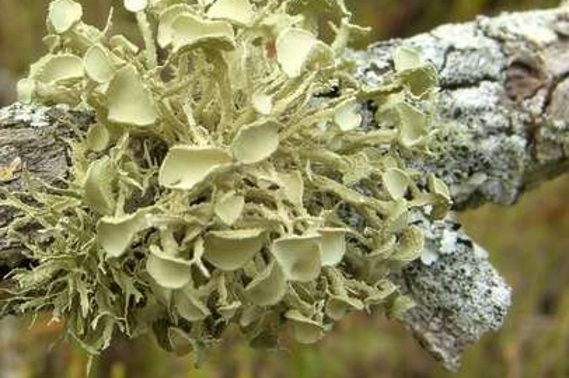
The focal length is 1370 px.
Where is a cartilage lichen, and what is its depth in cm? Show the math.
Pixel: (223, 172)
Endpoints: (4, 202), (425, 135)
Size in pixels = √((425 − 4)² + (202 − 135)²) = 426 px
Real size ≈ 4.6 cm
Depth = focal length × real size / size in pixels = 1370 × 4.6 / 426 = 14.8 cm
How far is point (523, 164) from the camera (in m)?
0.174
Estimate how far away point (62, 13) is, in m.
0.151
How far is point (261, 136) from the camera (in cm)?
14.1
